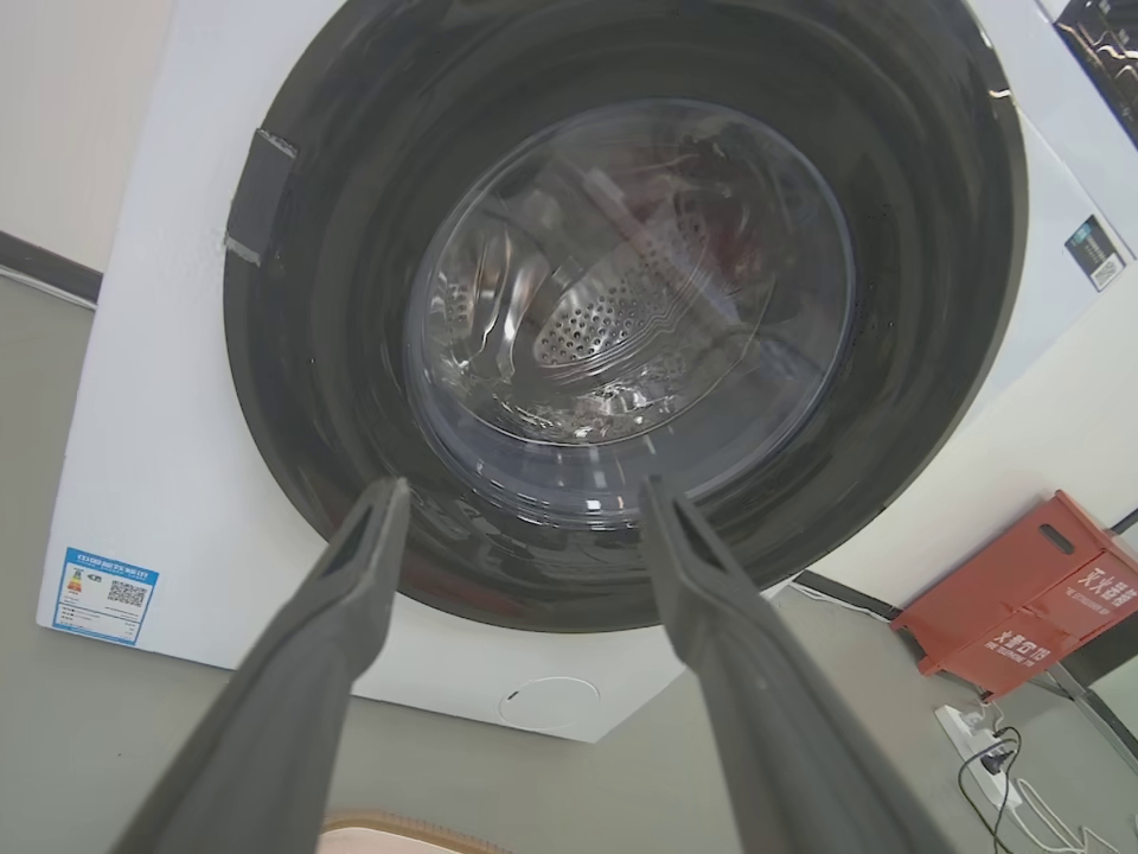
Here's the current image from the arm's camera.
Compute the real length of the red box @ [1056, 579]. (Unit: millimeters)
406

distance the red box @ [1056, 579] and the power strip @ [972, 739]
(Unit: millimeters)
348

